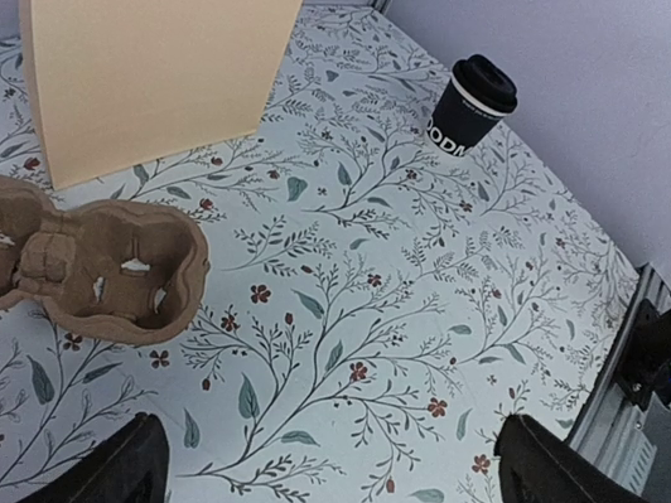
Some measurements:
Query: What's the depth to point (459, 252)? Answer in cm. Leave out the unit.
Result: 43.8
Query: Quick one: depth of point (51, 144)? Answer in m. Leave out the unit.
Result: 0.263
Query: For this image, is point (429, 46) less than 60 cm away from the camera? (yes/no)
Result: No.
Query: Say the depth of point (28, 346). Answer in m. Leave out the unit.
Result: 0.234
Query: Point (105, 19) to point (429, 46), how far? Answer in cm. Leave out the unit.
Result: 69.5
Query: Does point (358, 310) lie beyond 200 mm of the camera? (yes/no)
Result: Yes.
